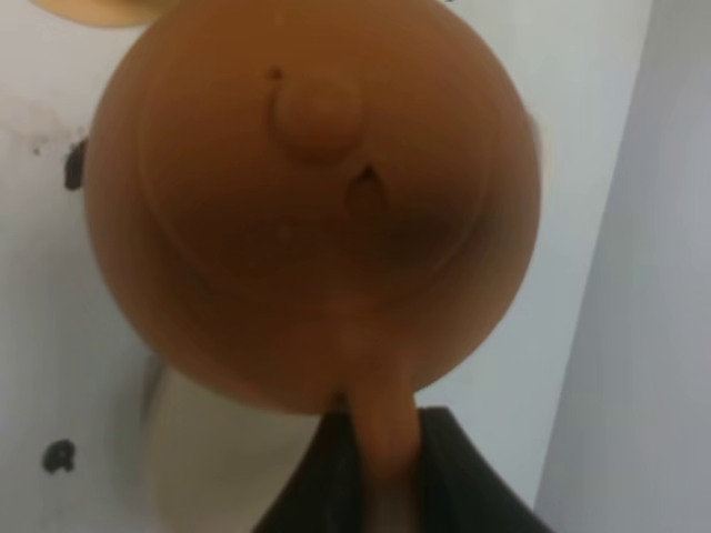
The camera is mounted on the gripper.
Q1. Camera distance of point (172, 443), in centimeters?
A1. 21.4 cm.

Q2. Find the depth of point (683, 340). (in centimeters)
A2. 43.1 cm.

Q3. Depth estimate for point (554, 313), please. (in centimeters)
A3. 41.4 cm.

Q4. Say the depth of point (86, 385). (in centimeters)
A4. 19.1 cm.

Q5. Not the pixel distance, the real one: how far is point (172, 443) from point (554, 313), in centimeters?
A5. 26.9 cm.

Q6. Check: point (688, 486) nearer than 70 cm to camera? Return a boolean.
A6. True

